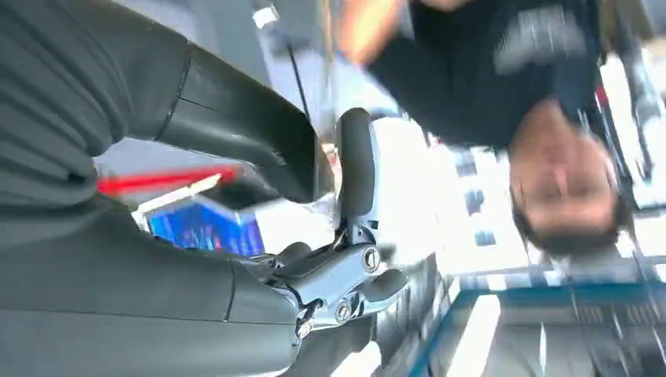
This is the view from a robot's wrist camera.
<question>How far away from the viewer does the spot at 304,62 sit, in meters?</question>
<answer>I'd say 2.643 m.</answer>
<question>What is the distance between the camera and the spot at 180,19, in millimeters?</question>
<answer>Looks like 1685 mm.</answer>
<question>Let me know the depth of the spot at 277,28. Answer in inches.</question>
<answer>I'd estimate 80.4 in.</answer>
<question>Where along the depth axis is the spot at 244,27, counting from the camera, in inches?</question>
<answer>I'd estimate 50.7 in.</answer>
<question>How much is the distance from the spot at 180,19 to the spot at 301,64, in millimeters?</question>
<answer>Estimated: 1104 mm.</answer>
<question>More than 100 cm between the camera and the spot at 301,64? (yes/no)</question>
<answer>Yes.</answer>
